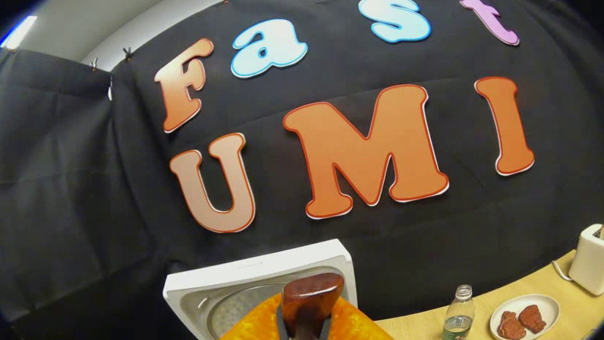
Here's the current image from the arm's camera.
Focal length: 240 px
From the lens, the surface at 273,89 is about 24.4 in away.
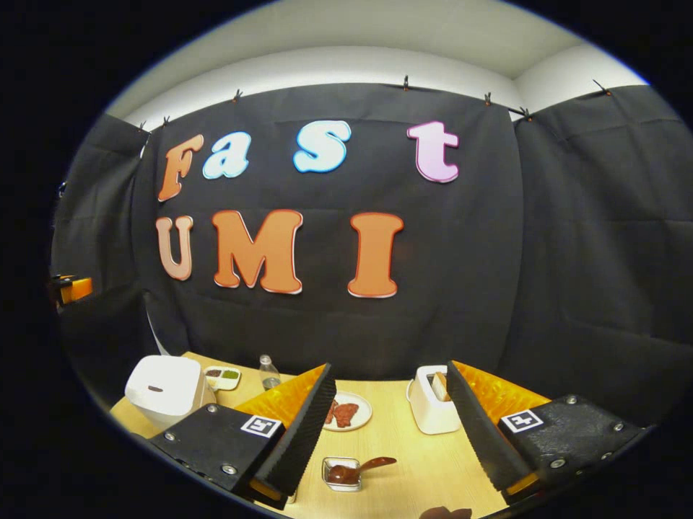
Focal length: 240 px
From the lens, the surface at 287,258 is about 30.0 in away.
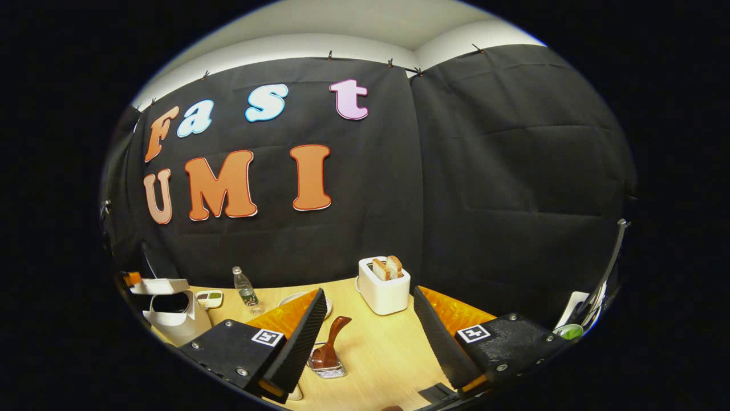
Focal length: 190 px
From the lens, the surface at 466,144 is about 25.0 in away.
